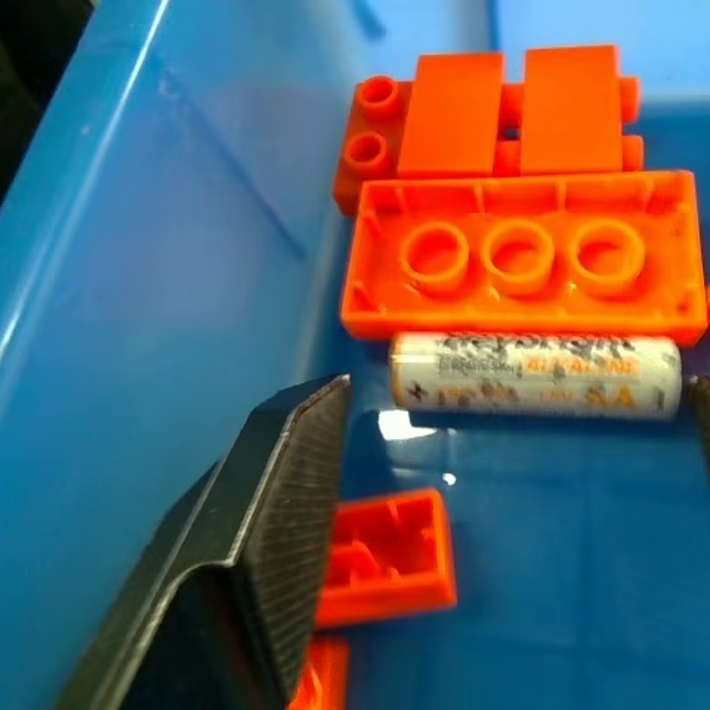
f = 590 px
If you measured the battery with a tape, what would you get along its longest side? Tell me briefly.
The overall length of the battery works out to 5.2 centimetres.
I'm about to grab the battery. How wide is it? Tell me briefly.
The battery has a width of 1.4 centimetres.
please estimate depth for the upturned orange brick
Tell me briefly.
The upturned orange brick lies at roughly 11.1 centimetres from the camera.
